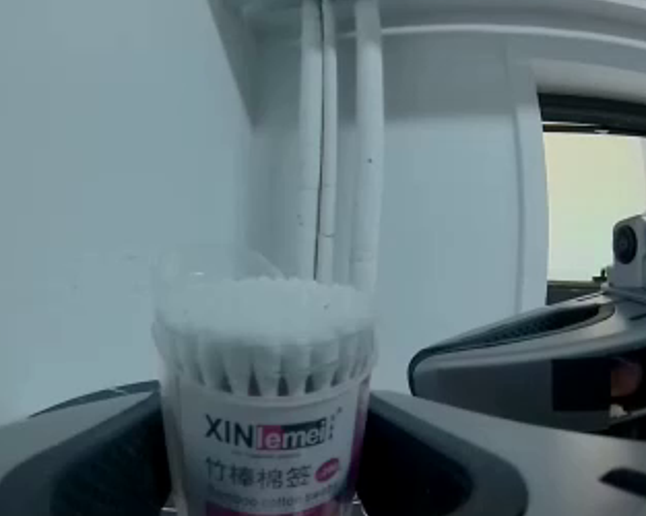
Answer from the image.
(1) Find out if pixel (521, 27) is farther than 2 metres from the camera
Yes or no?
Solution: No.
